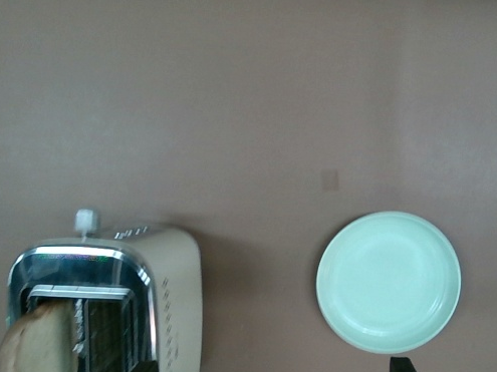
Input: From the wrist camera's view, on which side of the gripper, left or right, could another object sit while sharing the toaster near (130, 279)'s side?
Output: left
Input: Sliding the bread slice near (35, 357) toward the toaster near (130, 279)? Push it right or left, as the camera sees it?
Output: right
